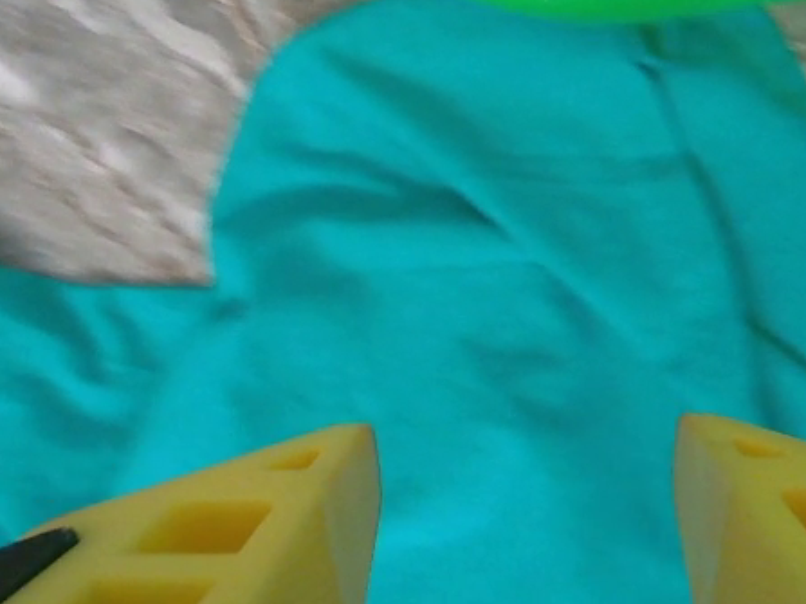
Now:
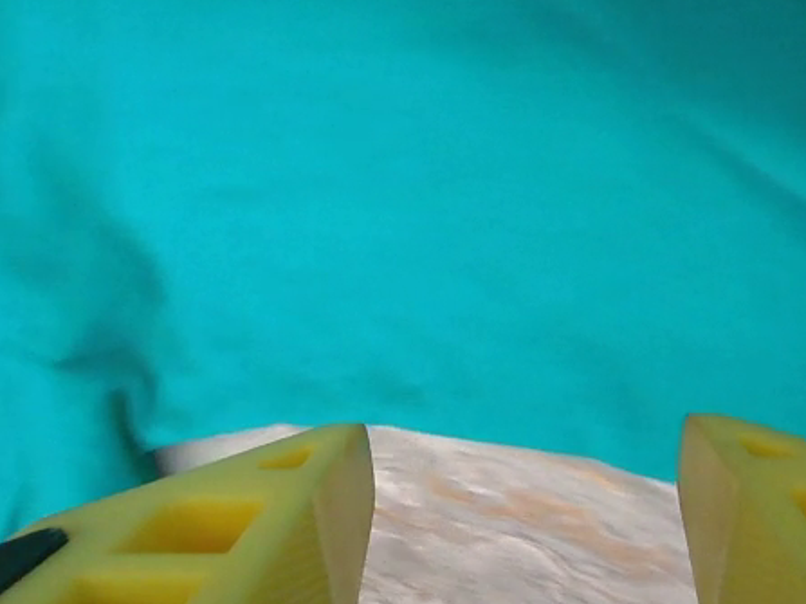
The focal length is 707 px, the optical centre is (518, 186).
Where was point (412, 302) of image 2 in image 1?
out of view
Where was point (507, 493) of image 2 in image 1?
out of view
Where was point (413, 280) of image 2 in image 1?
out of view
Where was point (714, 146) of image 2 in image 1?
out of view
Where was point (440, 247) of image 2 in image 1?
out of view
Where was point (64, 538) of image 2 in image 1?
on the gripper
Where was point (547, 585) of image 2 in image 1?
out of view
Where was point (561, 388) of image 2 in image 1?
out of view
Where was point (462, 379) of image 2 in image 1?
out of view
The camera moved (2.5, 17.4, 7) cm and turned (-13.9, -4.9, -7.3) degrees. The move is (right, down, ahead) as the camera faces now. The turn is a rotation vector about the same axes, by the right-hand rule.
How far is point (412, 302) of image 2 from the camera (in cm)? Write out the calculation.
In image 1: out of view, so can't triangulate
Depth by eye ~ 20.1 cm
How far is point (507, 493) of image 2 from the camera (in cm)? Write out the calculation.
In image 1: out of view, so can't triangulate
Depth by eye ~ 21.6 cm
